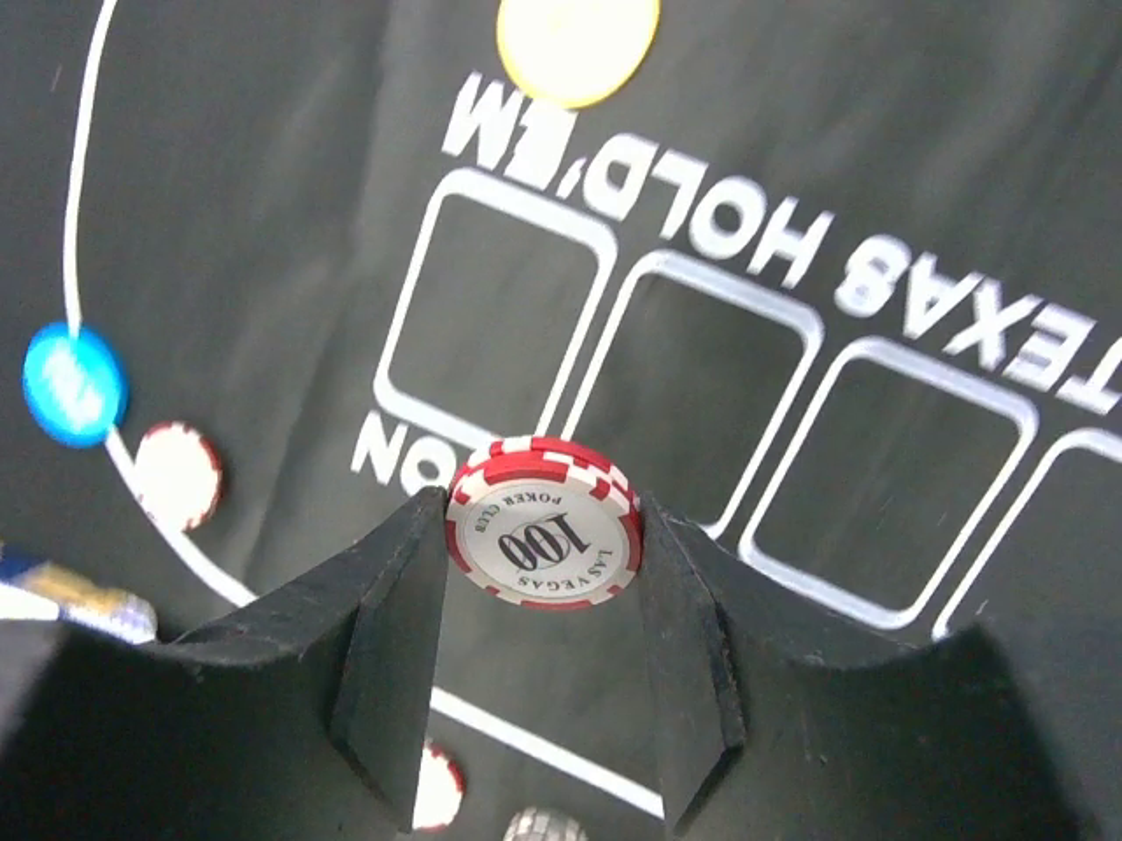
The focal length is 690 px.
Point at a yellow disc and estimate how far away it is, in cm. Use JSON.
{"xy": [579, 44], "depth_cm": 22.9}
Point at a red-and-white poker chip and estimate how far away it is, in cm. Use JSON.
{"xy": [544, 547], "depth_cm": 13.8}
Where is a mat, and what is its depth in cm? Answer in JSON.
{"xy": [263, 211], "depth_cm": 27.1}
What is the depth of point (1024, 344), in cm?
22.8
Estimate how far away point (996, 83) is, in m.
0.211
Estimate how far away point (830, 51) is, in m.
0.218
